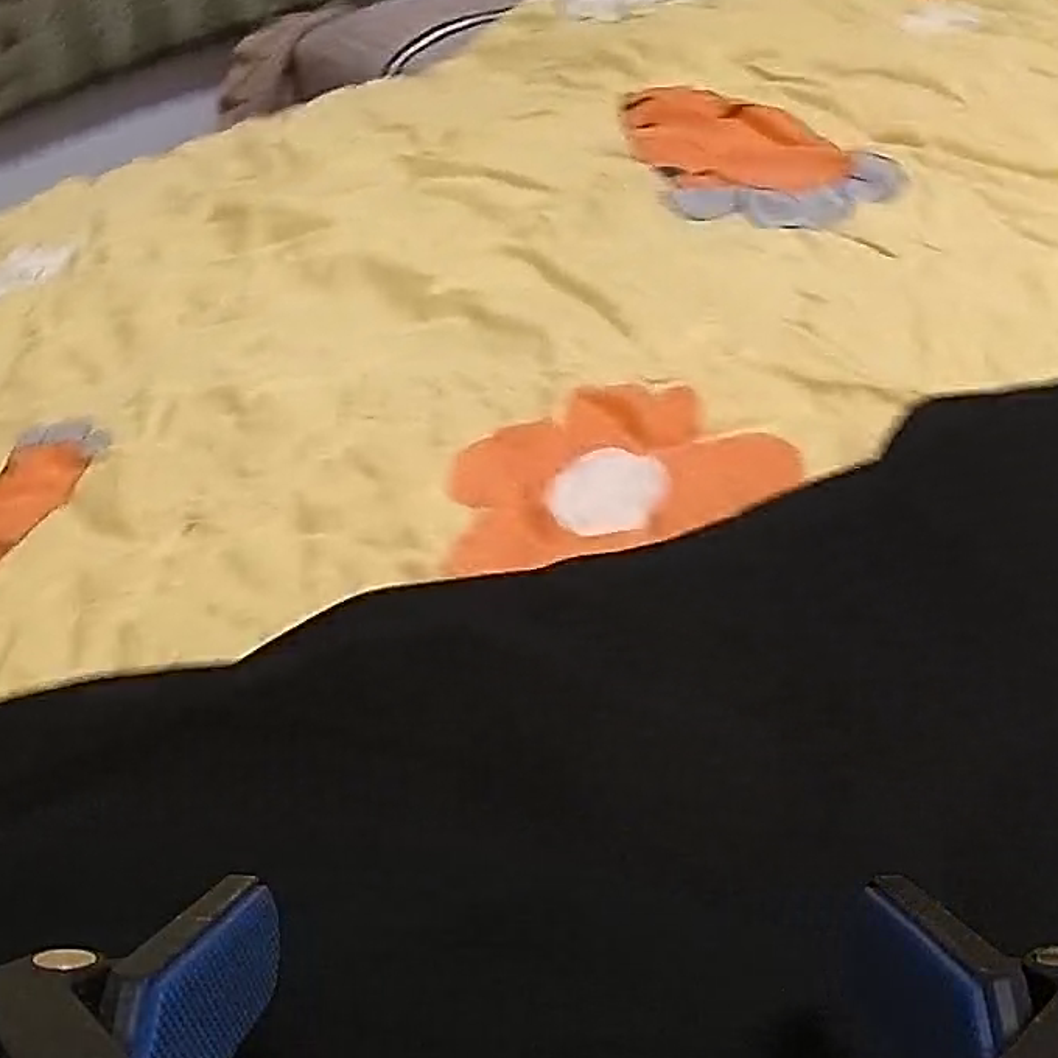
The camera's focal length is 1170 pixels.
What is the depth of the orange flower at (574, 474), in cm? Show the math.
True size ≈ 8.6 cm
Endpoints: (455, 499), (772, 435)
Size in the image = √((772 - 455)² + (499 - 435)²) = 323 px
Depth = focal length × true size / size in the image = 1170 × 8.6 / 323 = 31.2 cm
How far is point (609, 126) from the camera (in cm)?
53.0
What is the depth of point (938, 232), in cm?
39.5
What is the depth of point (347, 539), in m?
0.30
